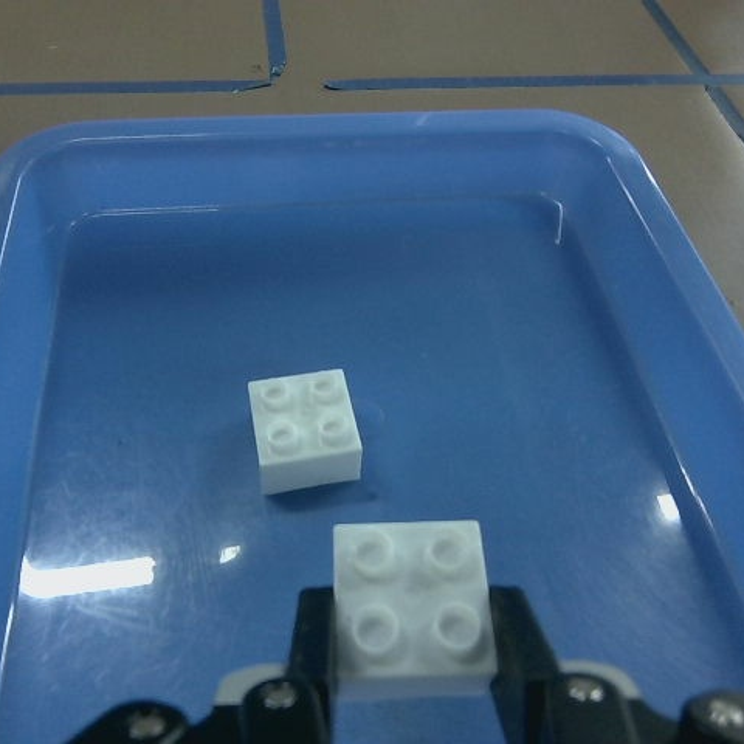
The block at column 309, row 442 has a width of 0.030 m.
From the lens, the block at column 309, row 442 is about 0.221 m away.
